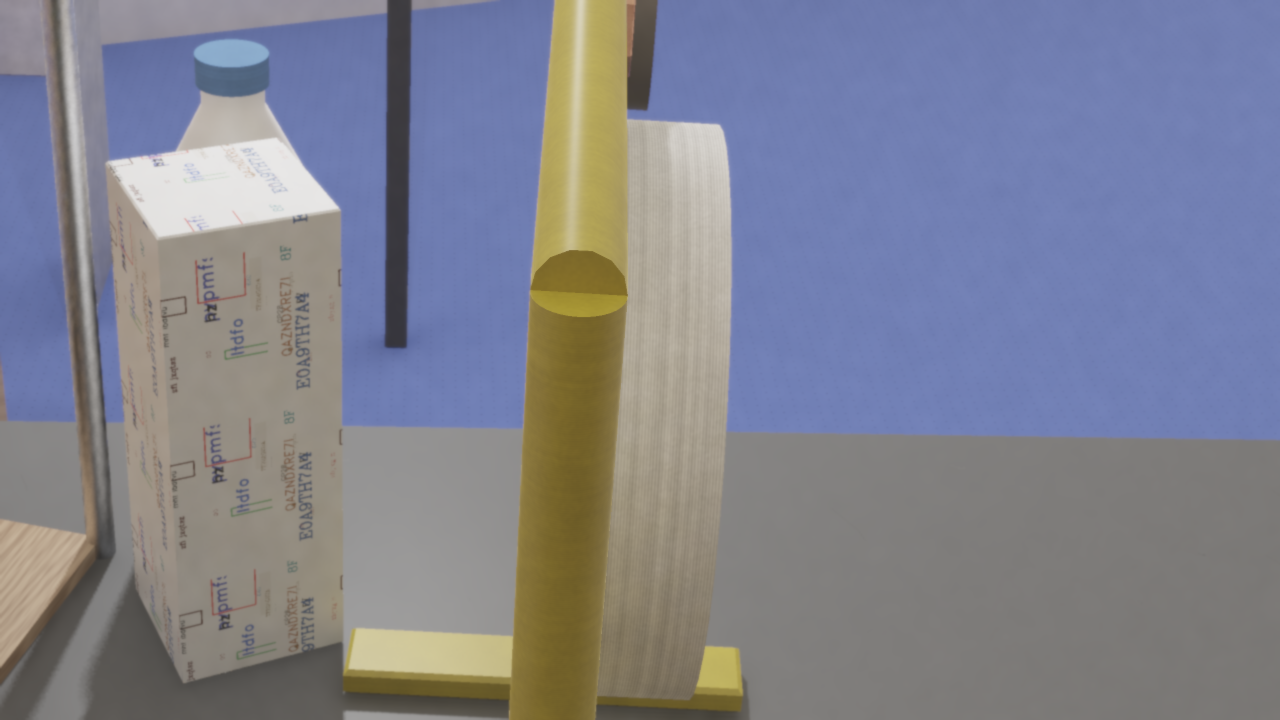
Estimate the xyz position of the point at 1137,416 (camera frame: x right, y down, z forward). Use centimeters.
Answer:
(72.9, 8.3, 288.2)

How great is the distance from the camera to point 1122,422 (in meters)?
2.864

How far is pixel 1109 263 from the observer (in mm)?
3309

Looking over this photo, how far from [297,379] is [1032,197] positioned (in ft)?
9.547

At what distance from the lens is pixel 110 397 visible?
272.8 centimetres

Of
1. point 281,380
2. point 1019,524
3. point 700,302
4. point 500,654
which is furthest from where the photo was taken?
point 1019,524

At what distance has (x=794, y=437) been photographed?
0.980 metres

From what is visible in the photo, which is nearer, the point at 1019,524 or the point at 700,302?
the point at 700,302

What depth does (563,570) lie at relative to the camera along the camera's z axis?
28.1 centimetres

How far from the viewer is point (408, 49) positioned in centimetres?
266.1

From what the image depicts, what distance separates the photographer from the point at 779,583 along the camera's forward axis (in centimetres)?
87.4

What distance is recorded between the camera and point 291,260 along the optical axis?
0.717 metres

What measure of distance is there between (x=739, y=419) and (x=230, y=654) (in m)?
2.028

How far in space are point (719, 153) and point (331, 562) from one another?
498mm

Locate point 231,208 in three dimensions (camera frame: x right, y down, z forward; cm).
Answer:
(-14.7, -5.5, 71.0)

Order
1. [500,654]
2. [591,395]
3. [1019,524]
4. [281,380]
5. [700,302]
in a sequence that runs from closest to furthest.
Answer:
[591,395], [700,302], [281,380], [500,654], [1019,524]

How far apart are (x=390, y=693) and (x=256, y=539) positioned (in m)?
0.083

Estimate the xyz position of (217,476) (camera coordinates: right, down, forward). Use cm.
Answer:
(-16.0, 4.4, 74.7)

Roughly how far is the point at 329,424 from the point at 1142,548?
0.393 meters

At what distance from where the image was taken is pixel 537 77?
3.833 meters

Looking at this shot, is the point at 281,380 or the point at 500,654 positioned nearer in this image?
the point at 281,380

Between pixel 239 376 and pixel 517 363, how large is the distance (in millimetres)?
2157
